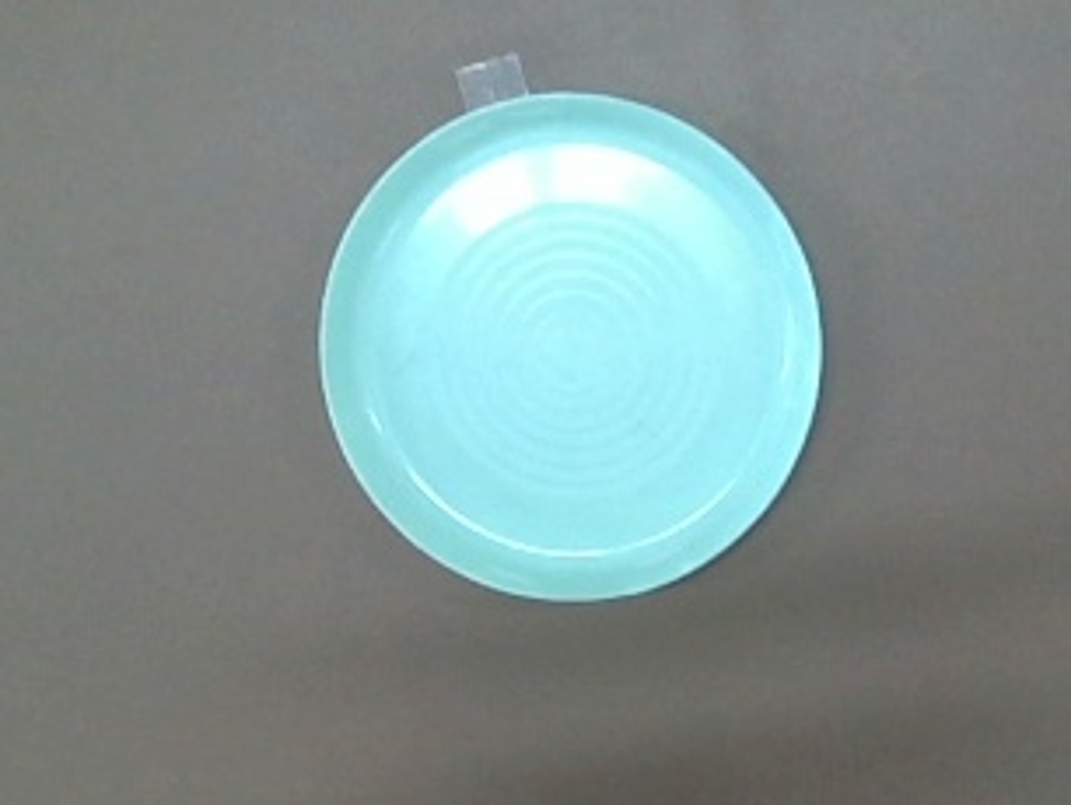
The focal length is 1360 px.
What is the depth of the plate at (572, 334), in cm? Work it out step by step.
Real size ≈ 18.5 cm
Opposite edges: (570, 96), (570, 600)
Apparent size = 600 - 96 = 504 px
Distance from the camera = focal length * real size / apparent size = 1360 * 18.5 / 504 = 49.9 cm
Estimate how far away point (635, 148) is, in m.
0.49
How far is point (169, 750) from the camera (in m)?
0.55
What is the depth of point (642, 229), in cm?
49.4
